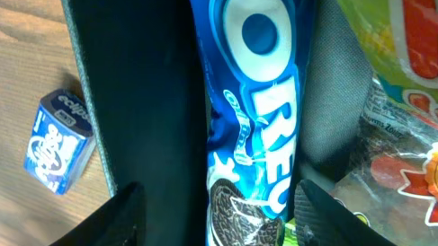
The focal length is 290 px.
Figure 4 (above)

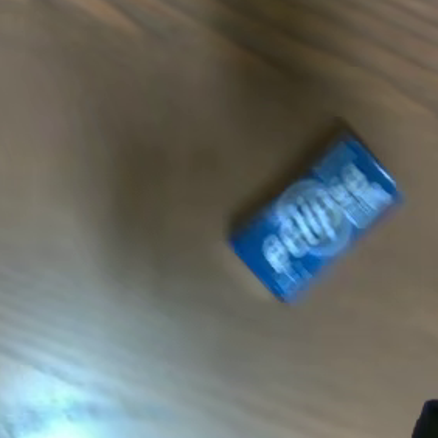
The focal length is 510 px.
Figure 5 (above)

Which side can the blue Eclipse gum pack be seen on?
right

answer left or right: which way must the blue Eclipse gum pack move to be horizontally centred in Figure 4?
right

